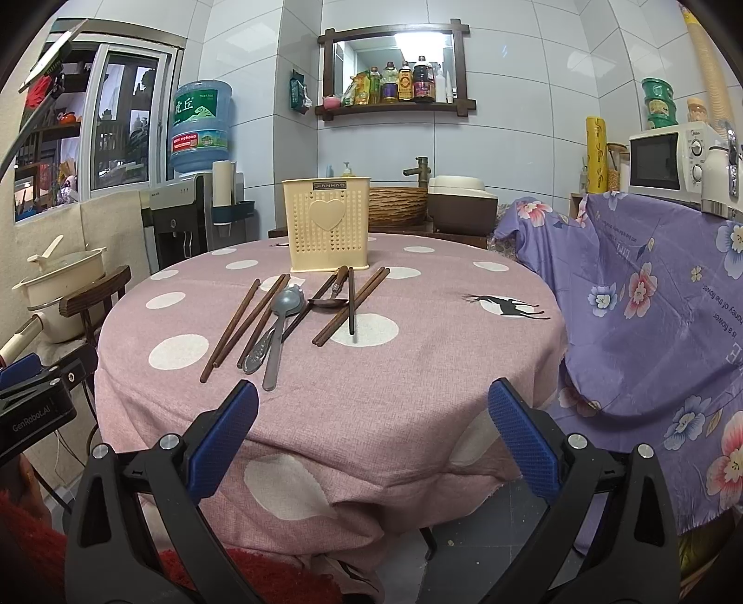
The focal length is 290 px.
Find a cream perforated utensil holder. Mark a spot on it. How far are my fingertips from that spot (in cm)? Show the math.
Where the fingertips would meet: at (374, 378), depth ≈ 12.9 cm
Cream perforated utensil holder: at (326, 210), depth ≈ 43.4 cm
Ahead = object depth − fingertip depth = 43.4 − 12.9 = 30.5 cm
Right of the fingertips ≈ -7.4 cm
Down from the fingertips ≈ -17.8 cm
Total distance = √(ahead² + right² + down²) = √(30.5² + (-7.4)² + (-17.8)²) = 36.1 cm
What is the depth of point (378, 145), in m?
1.246
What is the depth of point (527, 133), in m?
1.033
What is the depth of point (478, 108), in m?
1.055
